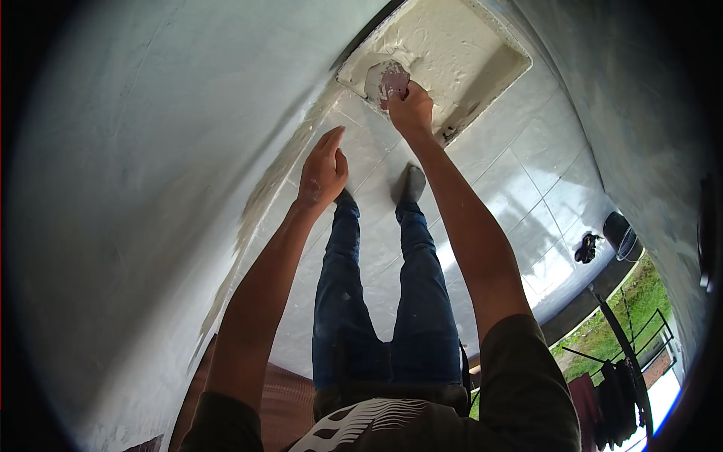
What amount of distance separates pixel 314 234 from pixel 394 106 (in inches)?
37.42

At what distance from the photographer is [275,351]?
2050 mm

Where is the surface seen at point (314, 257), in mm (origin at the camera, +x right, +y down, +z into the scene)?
(-262, 145, 1281)

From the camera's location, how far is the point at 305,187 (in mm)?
366

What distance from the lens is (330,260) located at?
0.68 metres

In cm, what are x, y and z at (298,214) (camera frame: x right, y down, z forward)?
(-9.5, -2.6, 34.1)

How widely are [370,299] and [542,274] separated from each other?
2.07 meters

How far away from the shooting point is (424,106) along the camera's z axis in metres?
0.32

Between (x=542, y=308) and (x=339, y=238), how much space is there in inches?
73.72

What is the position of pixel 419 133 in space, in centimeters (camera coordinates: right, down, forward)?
(8.6, -14.4, 31.1)

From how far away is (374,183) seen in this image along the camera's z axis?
1036mm

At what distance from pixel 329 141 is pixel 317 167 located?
51 mm

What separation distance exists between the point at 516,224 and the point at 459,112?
3.260ft

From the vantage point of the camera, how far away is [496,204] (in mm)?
1055

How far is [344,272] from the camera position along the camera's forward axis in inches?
25.37

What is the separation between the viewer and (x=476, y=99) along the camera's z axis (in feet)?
1.32

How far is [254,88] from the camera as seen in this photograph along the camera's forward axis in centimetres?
20.4

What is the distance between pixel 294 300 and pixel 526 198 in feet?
5.14
